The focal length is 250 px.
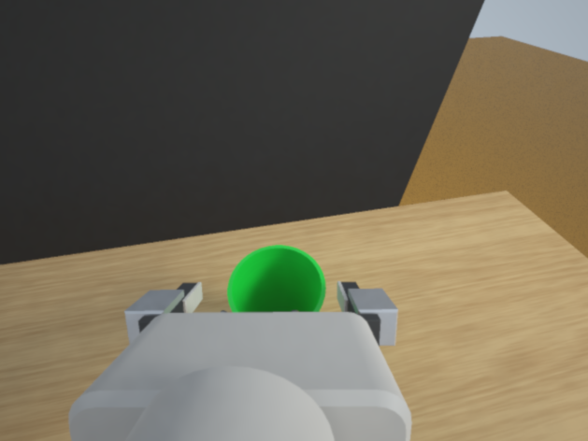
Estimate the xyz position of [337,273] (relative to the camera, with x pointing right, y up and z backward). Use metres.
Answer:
(0.052, -0.064, -0.303)

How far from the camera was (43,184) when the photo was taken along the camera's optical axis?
1.592 feet

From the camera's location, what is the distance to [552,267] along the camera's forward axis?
0.307m

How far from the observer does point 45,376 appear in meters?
0.230

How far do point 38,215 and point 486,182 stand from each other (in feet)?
6.809

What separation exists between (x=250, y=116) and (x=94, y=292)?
0.364 m

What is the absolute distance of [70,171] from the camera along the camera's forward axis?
1.564 ft

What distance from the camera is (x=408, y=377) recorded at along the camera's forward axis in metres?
0.229

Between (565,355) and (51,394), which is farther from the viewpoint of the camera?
(565,355)

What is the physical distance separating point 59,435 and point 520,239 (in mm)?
533

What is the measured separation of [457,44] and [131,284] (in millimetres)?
641

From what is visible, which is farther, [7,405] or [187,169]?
[187,169]

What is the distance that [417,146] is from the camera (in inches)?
23.47

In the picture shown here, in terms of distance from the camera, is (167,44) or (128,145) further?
(128,145)

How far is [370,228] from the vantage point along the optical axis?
352 mm

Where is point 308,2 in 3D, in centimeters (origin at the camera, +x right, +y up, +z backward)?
(2.0, 31.9, -36.4)

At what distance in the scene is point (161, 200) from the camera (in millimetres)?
566
